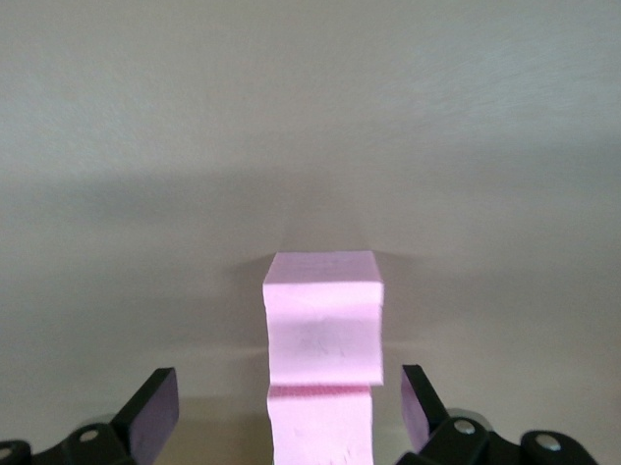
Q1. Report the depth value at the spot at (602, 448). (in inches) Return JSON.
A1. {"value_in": 11.1}

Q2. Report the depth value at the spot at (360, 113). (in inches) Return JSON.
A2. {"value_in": 9.3}

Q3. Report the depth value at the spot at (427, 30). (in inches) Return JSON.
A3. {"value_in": 8.8}

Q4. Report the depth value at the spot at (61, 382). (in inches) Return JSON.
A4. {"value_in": 11.3}

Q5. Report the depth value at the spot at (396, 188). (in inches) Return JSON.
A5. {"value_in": 9.6}

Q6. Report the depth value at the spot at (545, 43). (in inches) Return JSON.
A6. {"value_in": 8.8}

